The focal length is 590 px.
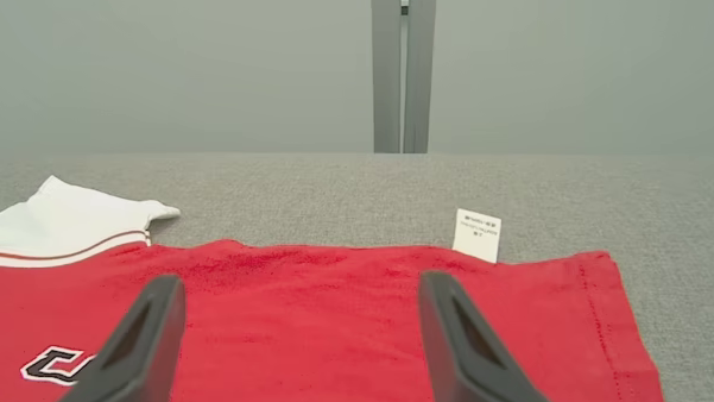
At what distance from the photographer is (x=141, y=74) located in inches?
32.17

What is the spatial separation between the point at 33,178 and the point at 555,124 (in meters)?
0.62

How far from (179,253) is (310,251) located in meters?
0.08

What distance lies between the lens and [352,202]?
1.383 feet

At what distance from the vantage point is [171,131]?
33.58 inches

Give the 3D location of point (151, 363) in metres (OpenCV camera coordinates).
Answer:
(-0.030, 0.024, 0.082)

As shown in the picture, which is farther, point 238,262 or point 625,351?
point 238,262

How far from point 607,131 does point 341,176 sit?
472 mm

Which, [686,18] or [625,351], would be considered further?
[686,18]

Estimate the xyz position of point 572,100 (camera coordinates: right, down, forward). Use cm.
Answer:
(26.6, -12.4, 78.7)

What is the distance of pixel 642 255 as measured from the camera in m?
0.36

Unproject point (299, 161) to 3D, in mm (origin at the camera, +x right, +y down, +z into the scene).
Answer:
(-50, -34, 506)

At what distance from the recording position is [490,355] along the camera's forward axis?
0.09 metres

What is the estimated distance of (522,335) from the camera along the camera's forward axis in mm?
292

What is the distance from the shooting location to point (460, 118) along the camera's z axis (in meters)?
0.81

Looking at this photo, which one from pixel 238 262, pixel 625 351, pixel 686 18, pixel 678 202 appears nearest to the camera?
pixel 625 351

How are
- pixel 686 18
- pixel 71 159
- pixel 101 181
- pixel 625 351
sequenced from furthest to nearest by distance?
pixel 686 18 > pixel 71 159 > pixel 101 181 > pixel 625 351

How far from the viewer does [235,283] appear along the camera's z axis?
0.32 meters

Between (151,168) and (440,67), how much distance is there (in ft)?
1.40

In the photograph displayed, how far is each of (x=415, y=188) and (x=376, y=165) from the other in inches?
2.29

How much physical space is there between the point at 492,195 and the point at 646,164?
0.485ft

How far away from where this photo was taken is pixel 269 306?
0.31 meters

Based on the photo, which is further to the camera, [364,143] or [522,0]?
[364,143]
